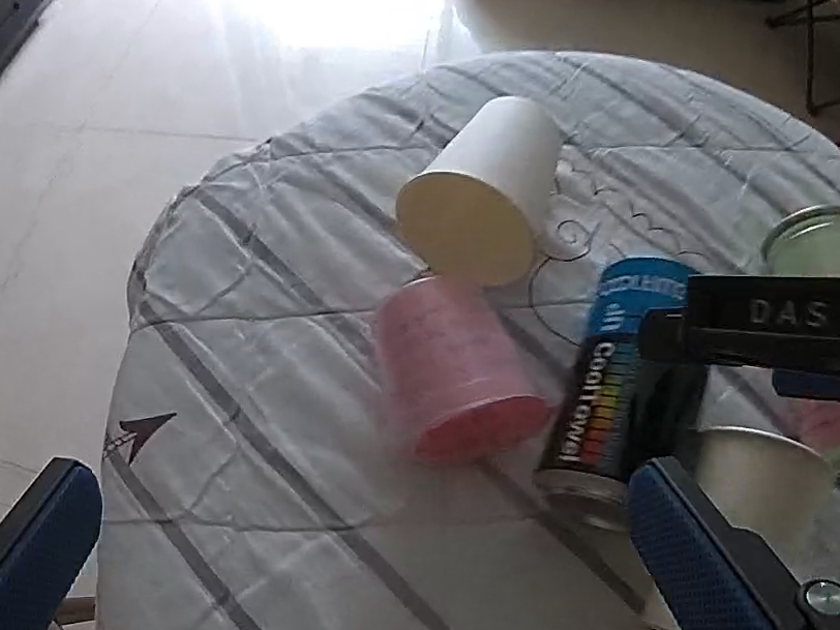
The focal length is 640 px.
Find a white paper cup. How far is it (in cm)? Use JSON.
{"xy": [474, 212], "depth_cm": 28.7}
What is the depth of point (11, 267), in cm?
120.9
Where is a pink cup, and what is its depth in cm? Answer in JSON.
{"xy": [462, 399], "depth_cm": 24.1}
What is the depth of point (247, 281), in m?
0.334
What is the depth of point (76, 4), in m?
1.695
